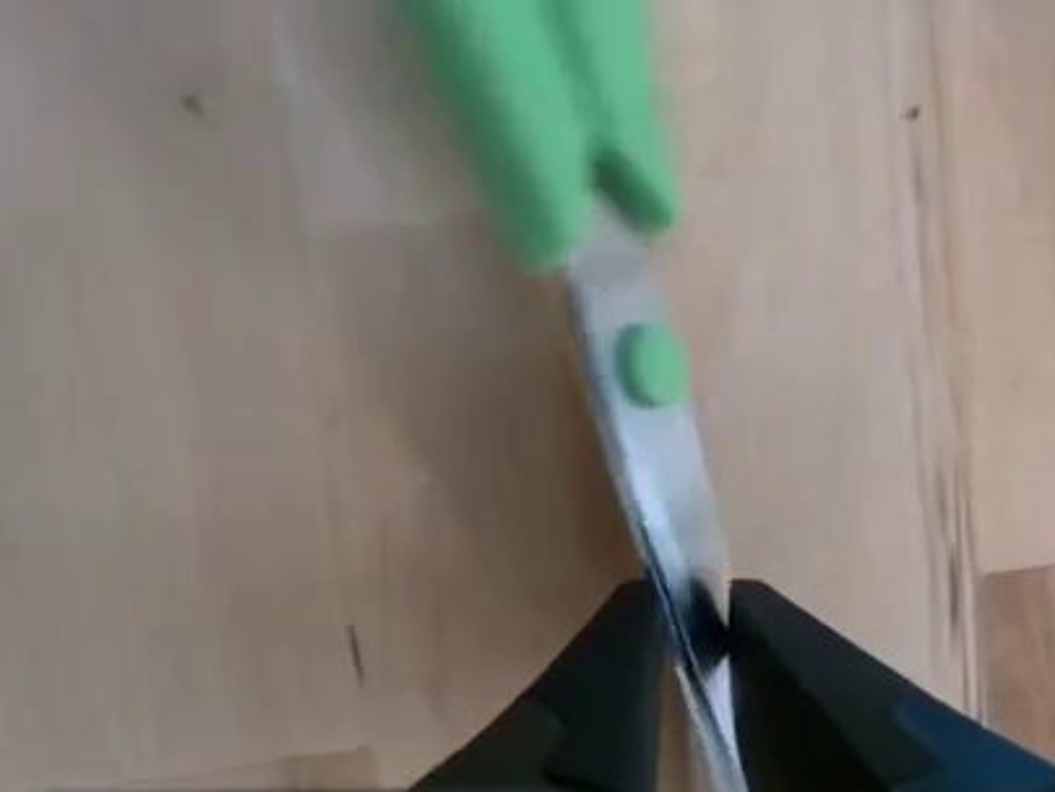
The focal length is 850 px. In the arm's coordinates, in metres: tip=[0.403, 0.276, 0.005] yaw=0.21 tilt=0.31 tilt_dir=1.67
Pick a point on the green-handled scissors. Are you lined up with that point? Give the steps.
Green-handled scissors: at (540, 61)
Where the gripper would land: (702, 614)
Error right in the picture ≈ -0.021 m
Error up in the picture ≈ 0.069 m
Picture right, in the arm's axes = (cos(yaw), sin(yaw)) = (cos(0.21), sin(0.21)) = (0.978, 0.208)
Picture up, in the arm's axes = (-sin(yaw), cos(yaw)) = (-0.208, 0.978)
Move = error right × picture right + error up × picture up = -0.021 × (0.978, 0.208) + 0.069 × (-0.208, 0.978) = (-0.035, 0.063) m
Target = tip + move = (0.403, 0.276) + (-0.035, 0.063) = (0.368, 0.339) m
Distance to move = √((-0.035)² + 0.063²) = 0.072 m
Lined up (within 0.02 m)? 0.072 ≥ 0.02, so no
